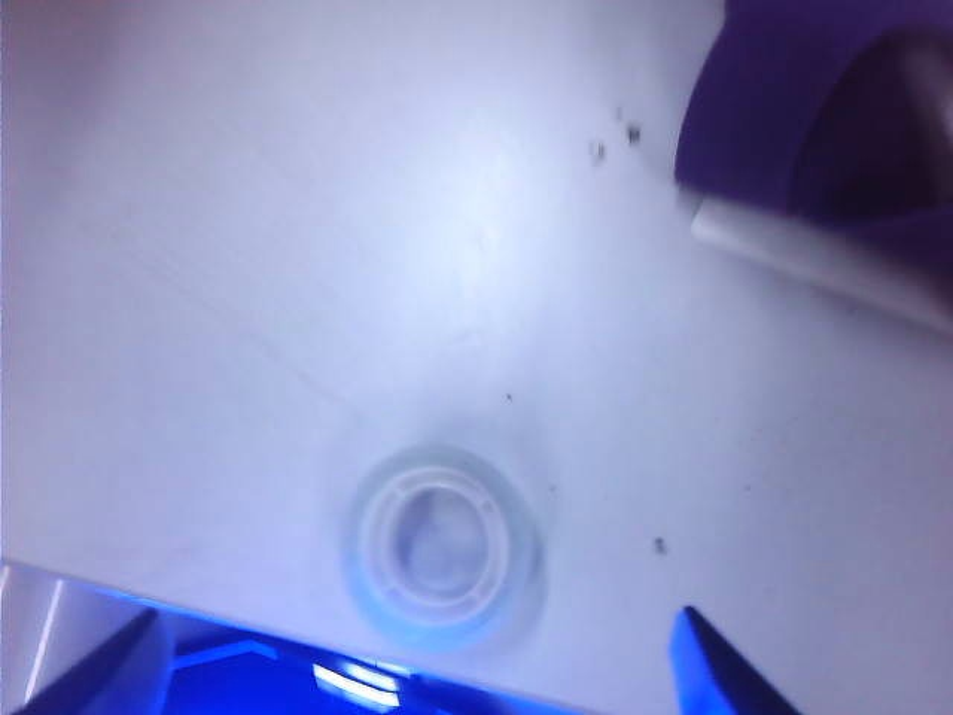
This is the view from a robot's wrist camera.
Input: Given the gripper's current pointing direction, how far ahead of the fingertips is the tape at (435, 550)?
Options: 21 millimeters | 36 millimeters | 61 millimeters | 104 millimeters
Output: 61 millimeters
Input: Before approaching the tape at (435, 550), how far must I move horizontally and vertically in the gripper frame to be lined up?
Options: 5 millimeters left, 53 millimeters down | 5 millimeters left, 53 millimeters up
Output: 5 millimeters left, 53 millimeters down
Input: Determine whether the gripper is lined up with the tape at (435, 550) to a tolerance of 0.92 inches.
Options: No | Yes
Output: No
